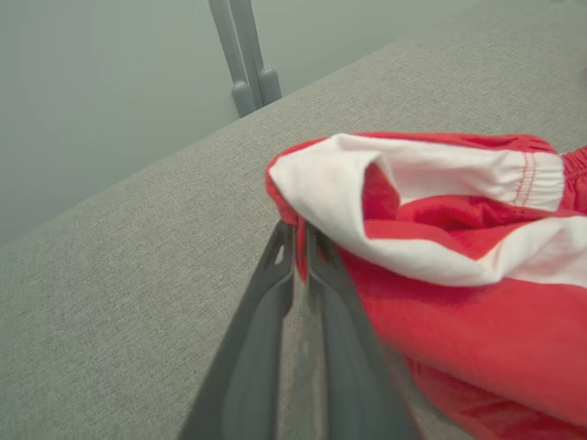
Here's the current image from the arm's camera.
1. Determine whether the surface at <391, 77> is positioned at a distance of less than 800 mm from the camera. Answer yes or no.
Yes
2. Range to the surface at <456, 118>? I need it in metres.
0.266 m
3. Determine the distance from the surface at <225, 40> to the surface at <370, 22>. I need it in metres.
0.373 m
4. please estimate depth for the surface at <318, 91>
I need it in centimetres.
33.8 cm
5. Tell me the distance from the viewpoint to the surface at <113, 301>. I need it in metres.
0.201 m
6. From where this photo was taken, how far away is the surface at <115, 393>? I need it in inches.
6.5 in
